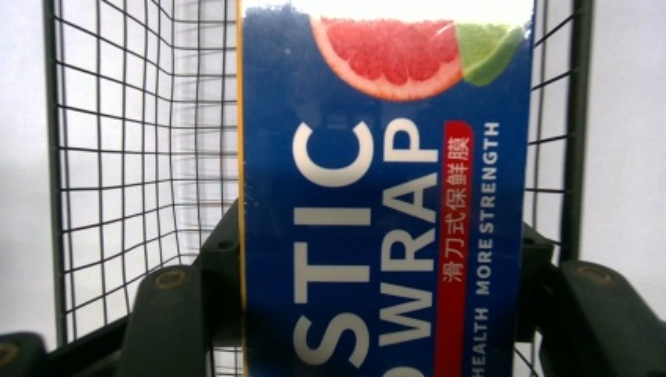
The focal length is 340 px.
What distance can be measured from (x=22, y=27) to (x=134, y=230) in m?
0.128

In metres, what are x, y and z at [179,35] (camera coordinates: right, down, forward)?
(-0.078, -0.079, 0.174)

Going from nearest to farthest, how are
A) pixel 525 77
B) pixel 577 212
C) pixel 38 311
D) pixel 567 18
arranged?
pixel 525 77 < pixel 577 212 < pixel 567 18 < pixel 38 311

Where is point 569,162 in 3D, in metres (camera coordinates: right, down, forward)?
(0.055, -0.006, 0.079)

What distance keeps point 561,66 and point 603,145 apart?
40 millimetres

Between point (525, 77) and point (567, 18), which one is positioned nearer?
point (525, 77)

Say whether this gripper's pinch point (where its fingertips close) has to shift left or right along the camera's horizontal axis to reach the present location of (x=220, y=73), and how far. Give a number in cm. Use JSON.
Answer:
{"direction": "left", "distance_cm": 6.5}

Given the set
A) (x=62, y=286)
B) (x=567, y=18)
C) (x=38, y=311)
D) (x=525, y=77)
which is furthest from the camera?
(x=38, y=311)

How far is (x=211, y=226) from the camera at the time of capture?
17.8 centimetres

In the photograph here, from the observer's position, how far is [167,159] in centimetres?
18.0

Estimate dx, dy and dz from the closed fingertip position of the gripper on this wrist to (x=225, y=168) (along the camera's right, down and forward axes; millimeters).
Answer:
(-63, -19, 62)

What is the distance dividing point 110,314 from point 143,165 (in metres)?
0.089

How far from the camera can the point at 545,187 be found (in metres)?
0.155

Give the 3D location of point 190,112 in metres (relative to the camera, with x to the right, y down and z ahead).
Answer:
(-0.073, -0.040, 0.176)

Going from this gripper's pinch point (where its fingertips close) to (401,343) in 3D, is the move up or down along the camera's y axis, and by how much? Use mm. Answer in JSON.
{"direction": "down", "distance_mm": 19}

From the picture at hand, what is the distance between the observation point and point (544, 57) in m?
0.151

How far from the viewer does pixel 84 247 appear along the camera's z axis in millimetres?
192

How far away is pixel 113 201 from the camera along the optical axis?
18.7 centimetres

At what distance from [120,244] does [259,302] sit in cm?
16.6

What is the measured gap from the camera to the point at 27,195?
19.5 cm

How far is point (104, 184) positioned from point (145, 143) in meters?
0.034

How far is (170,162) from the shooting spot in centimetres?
17.9

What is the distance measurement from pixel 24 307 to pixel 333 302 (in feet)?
0.772

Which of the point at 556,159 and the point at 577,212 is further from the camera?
the point at 556,159

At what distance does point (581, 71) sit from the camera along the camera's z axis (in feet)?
0.249

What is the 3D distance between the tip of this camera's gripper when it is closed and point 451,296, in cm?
5.6
